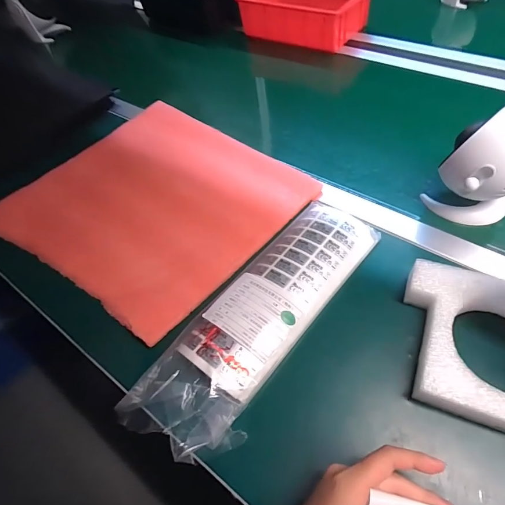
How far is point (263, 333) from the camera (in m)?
0.36
